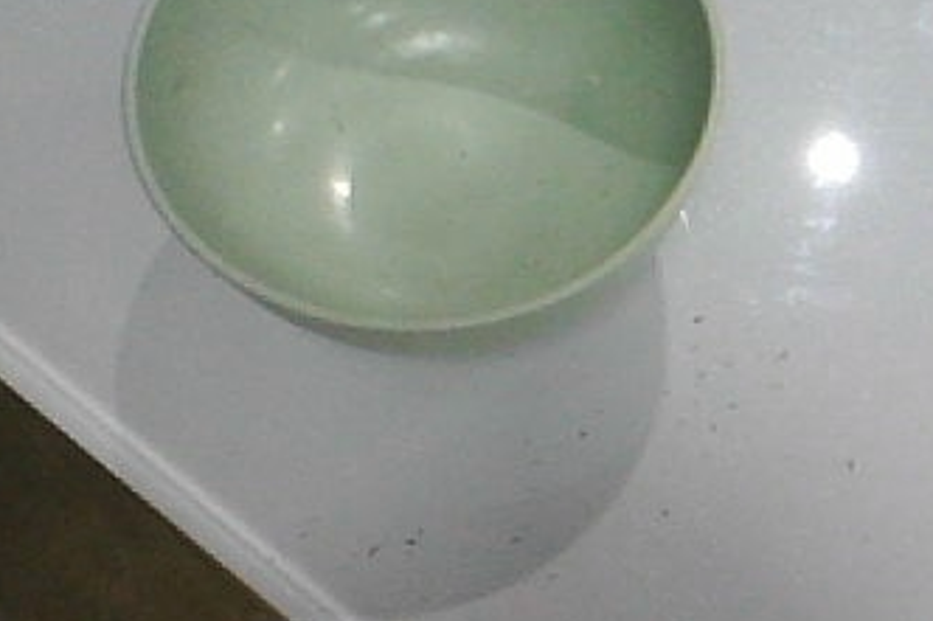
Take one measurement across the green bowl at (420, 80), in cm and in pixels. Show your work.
Real size ~ 12.8 cm
Edge pixels: (127, 85), (712, 85)
Size in the image = 712 - 127 = 585 px
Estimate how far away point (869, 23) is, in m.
0.399
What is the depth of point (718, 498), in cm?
33.9
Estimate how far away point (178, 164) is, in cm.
31.2
